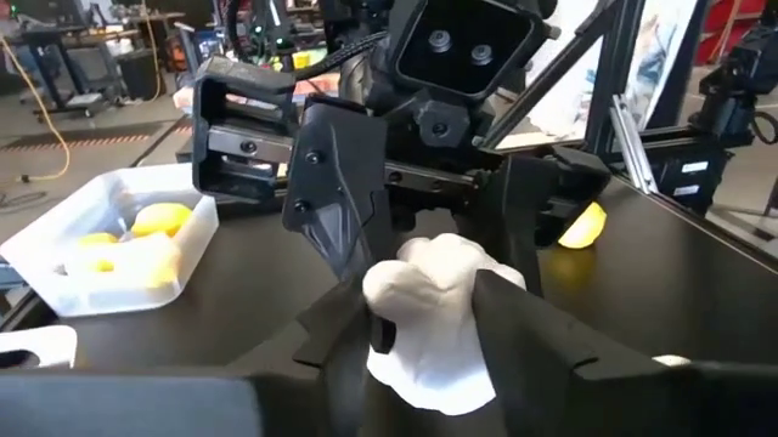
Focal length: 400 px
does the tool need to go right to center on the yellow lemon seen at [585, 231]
yes
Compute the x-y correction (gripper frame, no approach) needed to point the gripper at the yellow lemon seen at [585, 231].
Go 193 millimeters to the right and 95 millimeters down.
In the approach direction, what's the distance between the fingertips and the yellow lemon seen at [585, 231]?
289 millimeters in the pointing direction.
